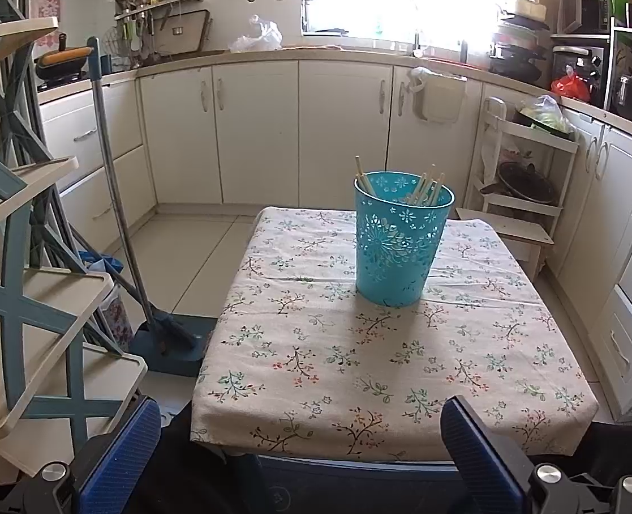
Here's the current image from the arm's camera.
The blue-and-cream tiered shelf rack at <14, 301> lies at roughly 233 mm from the camera.
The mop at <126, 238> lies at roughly 653 mm from the camera.
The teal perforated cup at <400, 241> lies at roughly 426 mm from the camera.
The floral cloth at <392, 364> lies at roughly 393 mm from the camera.
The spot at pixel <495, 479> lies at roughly 68 mm from the camera.
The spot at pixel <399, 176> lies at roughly 508 mm from the camera.
